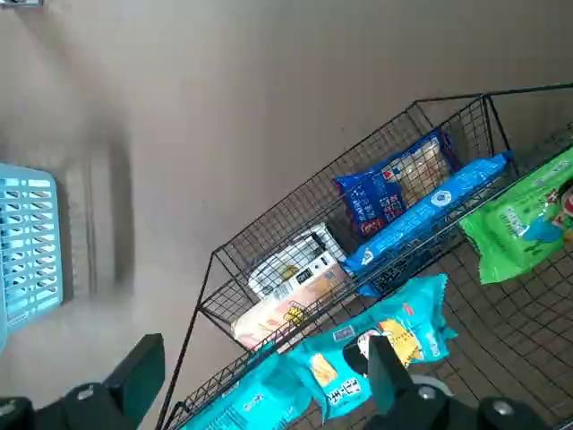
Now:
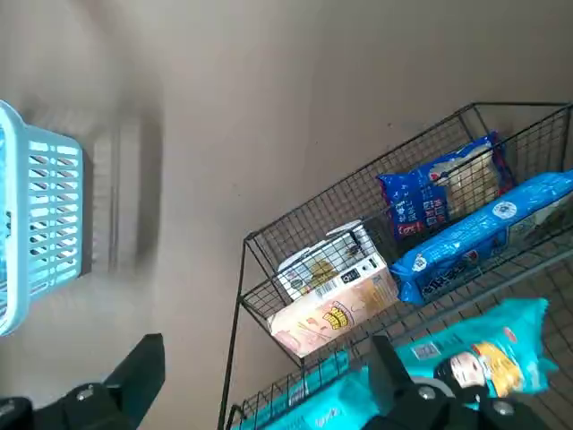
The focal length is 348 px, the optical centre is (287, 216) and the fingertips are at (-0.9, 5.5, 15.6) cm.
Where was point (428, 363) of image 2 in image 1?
[342, 343]
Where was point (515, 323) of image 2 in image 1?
[413, 298]
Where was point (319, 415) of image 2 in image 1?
[246, 400]
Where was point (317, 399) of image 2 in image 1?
[242, 386]
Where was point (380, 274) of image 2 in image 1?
[331, 271]
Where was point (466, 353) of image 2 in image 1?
[371, 330]
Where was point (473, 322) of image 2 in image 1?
[384, 302]
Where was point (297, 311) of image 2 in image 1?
[257, 314]
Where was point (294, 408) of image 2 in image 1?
[221, 396]
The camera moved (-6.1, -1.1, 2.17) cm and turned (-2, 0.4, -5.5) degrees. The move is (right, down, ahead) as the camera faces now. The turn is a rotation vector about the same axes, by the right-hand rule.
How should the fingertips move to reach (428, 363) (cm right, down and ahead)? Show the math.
In image 1: (342, 343)
Lens distortion: small
Without the rotation = (342, 343) rotated by (2, -0.4, 5.5) degrees = (327, 334)
Shift in x = 327 - 428 = -101 px
Pixels from centre = 327 - 287 = 40 px
Depth = (focal length * move right - pixels from centre * move ahead) / shift = (348 * (-6.1) - 40 * 2.17) / (-101) = (-2122.8 - 86.8) / (-101) = -2209.6 / (-101) = 21.9 cm
Right of the camera ~ 8.9 cm
Down from the camera ~ 9.4 cm
From the fingertips = (right, down, depth) - fingertips = (8.9, 9.4, 21.9) - (-0.9, 5.5, 15.6) = (9.8, 3.9, 6.3) cm
Between the fingers? no
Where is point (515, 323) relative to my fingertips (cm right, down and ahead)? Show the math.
In image 1: (413, 298)
Lens distortion: small
Without the rotation = (413, 298) rotated by (2, -0.4, 5.5) degrees = (401, 297)
Shift in x = 401 - 515 = -114 px
Pixels from centre = 401 - 287 = 114 px
Depth = (focal length * move right - pixels from centre * move ahead) / shift = (348 * (-6.1) - 114 * 2.17) / (-114) = (-2122.8 - 247.38) / (-114) = -2370.18 / (-114) = 20.8 cm
Right of the camera ~ 13.8 cm
Down from the camera ~ 6.5 cm
From the fingertips = (right, down, depth) - fingertips = (13.8, 6.5, 20.8) - (-0.9, 5.5, 15.6) = (14.7, 1.0, 5.2) cm
Between the fingers? no
